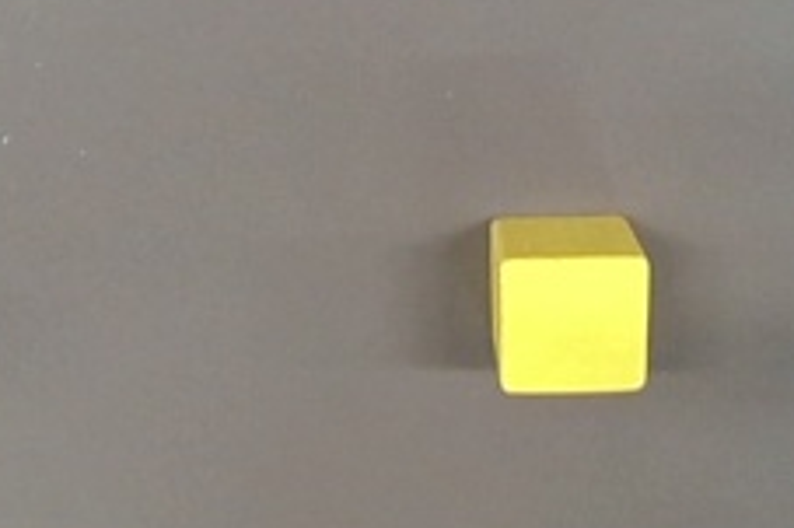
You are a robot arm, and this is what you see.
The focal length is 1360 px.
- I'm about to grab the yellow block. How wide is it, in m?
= 0.052
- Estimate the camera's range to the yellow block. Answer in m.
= 0.456
